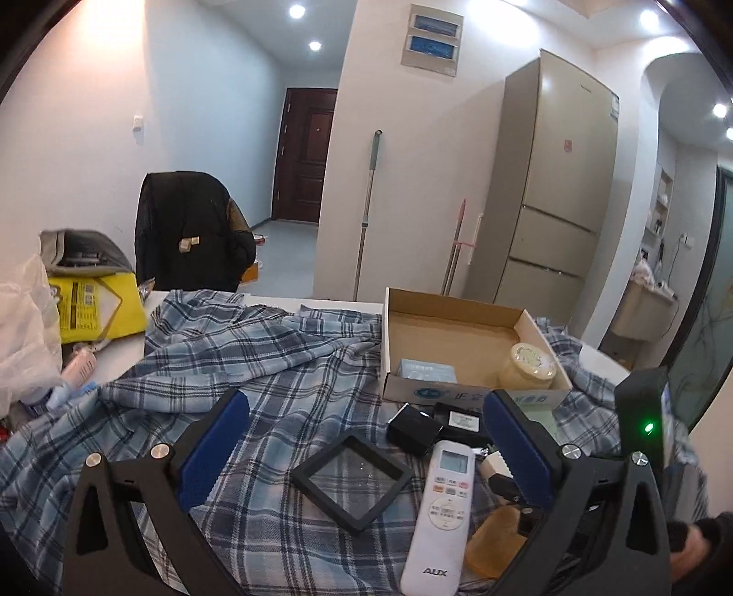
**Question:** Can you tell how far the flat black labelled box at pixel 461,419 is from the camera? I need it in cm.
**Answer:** Around 25.3 cm.

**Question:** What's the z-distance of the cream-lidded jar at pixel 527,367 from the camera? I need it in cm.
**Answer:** 29.0 cm, roughly.

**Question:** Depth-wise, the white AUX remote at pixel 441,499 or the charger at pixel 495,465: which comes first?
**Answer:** The white AUX remote is the nearer one.

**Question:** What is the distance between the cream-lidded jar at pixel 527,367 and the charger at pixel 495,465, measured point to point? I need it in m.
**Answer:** Just about 0.136 m.

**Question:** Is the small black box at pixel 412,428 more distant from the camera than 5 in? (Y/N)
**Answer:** Y

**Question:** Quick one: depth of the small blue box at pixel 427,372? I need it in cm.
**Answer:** It's 30.6 cm away.

